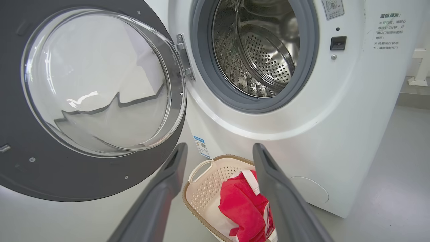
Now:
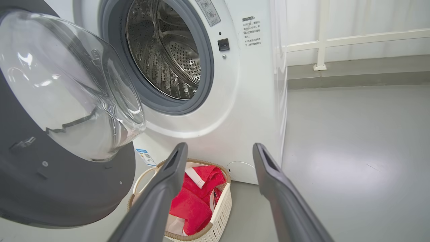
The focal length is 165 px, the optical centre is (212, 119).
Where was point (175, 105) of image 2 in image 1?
[246, 101]
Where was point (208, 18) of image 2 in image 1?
[327, 9]
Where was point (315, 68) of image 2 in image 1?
[411, 82]
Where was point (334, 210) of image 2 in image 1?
out of view
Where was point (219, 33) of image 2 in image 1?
[337, 28]
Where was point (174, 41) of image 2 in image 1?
[252, 32]
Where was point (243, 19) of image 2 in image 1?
[382, 15]
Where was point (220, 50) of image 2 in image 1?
[331, 49]
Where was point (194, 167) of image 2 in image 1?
[252, 170]
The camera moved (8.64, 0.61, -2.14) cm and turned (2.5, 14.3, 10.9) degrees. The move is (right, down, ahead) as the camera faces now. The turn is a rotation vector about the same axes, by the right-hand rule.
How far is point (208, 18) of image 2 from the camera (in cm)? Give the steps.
Same point in image 1: (327, 9)
Lens distortion: too large to triangulate
Depth by eye ≈ 31.3 cm
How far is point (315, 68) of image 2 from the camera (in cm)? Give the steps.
Same point in image 1: (411, 82)
Lens distortion: too large to triangulate
Depth by eye ≈ 97.3 cm
